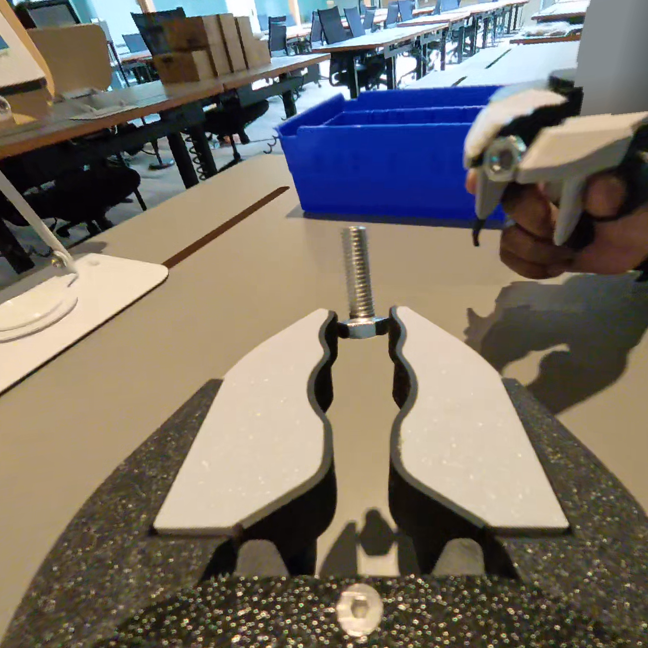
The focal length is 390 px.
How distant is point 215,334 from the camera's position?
1.120 feet

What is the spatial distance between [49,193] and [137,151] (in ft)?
10.01

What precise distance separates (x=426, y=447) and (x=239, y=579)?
0.04 m

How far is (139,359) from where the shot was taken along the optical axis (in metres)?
0.33

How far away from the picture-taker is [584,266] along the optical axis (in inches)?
10.27

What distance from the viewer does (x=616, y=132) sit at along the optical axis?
0.16 meters

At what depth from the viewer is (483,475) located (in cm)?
6.8

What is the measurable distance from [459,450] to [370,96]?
0.64 m

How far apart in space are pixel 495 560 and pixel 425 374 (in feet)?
0.15

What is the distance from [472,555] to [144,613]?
4.6 cm

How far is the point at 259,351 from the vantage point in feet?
0.35

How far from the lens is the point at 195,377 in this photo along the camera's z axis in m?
0.30

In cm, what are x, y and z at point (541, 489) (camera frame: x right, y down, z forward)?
(4.0, 3.0, 6.5)

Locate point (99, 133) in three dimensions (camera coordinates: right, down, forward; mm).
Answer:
(-907, -778, 1771)

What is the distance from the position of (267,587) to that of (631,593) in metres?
0.05

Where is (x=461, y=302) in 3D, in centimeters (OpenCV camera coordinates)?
(12.0, -1.8, 32.2)

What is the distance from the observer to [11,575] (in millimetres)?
203

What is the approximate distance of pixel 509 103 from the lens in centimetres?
19.5
